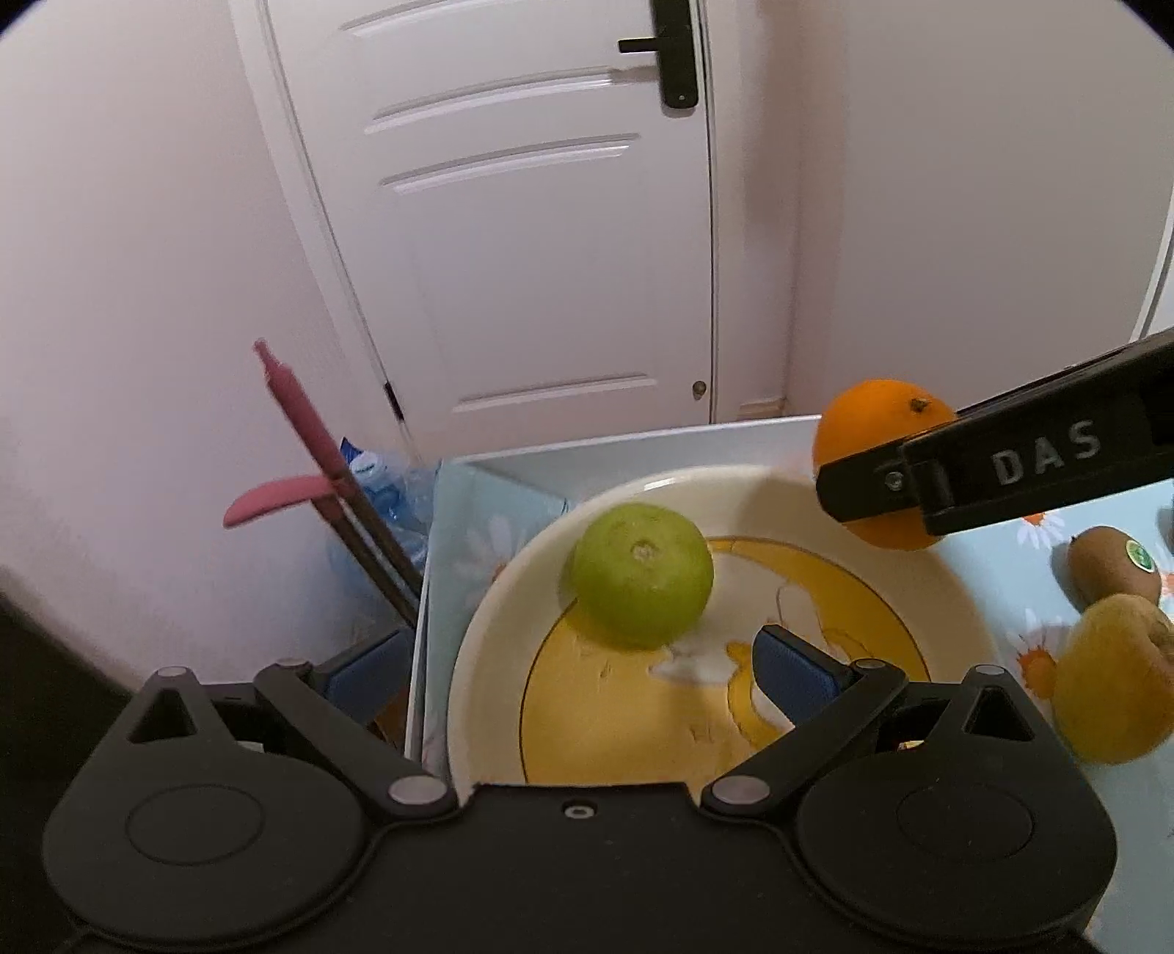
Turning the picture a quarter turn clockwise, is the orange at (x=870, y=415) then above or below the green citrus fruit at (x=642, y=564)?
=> Below
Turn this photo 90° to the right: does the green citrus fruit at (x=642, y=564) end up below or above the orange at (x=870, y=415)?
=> Above
